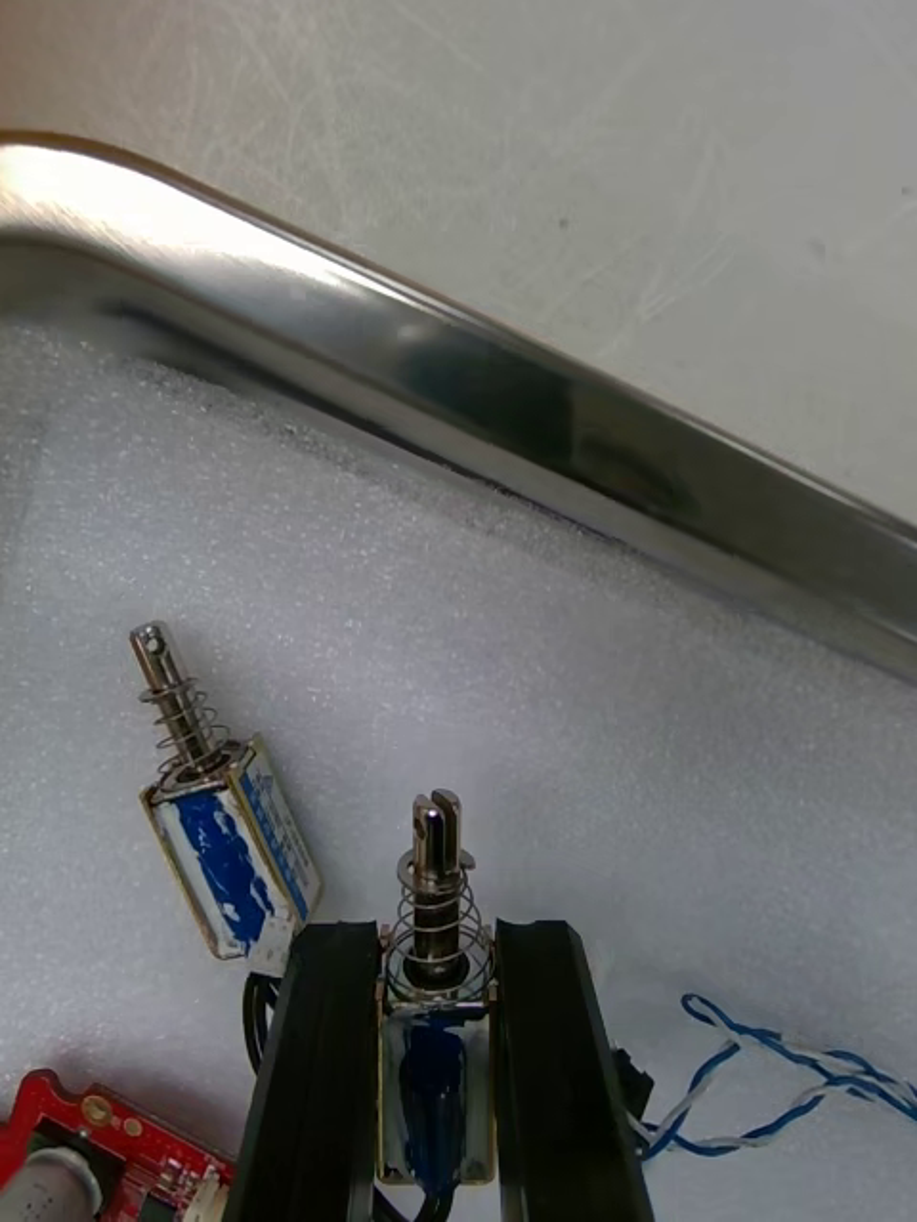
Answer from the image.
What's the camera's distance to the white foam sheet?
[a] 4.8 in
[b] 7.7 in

a

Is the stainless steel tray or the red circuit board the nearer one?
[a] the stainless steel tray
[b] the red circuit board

a

